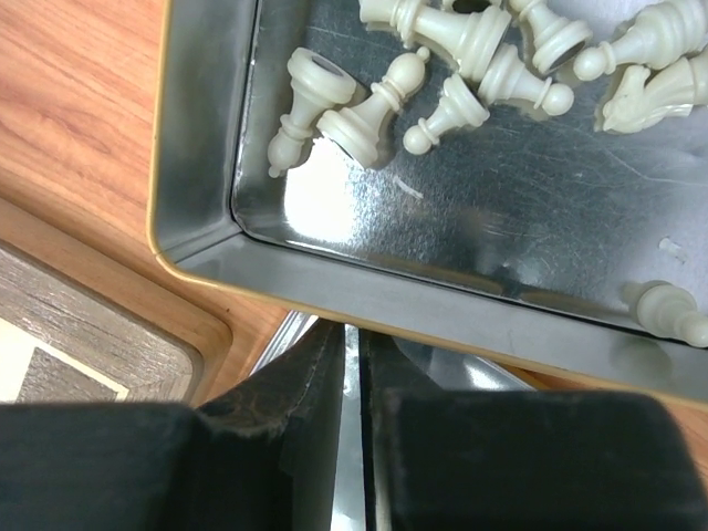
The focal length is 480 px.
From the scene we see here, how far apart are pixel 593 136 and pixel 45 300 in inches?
6.87

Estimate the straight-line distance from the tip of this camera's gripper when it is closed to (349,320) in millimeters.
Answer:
23

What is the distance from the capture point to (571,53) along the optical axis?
0.417 feet

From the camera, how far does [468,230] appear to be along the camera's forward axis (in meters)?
0.148

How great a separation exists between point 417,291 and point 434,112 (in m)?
0.054

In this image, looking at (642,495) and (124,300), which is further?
(124,300)

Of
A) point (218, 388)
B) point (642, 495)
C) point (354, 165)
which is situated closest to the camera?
point (642, 495)

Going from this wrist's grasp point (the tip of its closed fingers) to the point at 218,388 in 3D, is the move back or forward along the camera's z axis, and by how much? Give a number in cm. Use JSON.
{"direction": "forward", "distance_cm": 2.8}

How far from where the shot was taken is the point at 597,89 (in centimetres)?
13.2

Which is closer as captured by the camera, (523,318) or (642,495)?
(642,495)

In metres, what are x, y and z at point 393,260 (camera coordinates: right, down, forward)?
(0.013, -0.002, 0.154)

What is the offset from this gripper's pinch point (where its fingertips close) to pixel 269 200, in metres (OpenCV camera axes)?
(-0.027, -0.038, 0.006)

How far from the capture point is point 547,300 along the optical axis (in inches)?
5.88

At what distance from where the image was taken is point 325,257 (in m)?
0.158

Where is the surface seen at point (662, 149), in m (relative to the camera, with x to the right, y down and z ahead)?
(0.089, -0.033, 0.133)

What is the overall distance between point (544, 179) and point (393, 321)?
0.207 feet

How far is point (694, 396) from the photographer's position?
11.6 cm

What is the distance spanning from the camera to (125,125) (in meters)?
0.159

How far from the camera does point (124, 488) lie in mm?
31

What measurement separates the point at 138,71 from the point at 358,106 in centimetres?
7.5

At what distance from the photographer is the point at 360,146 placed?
13.1 centimetres

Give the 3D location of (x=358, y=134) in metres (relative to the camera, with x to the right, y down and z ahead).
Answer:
(0.001, -0.035, 0.128)

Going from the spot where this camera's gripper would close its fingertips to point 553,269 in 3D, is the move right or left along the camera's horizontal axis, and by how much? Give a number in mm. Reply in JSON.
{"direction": "right", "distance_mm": 64}

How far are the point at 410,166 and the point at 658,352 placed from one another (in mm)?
93

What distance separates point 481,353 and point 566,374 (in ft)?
0.073

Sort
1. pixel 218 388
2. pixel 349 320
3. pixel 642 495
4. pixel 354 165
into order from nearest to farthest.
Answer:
pixel 642 495 → pixel 349 320 → pixel 354 165 → pixel 218 388
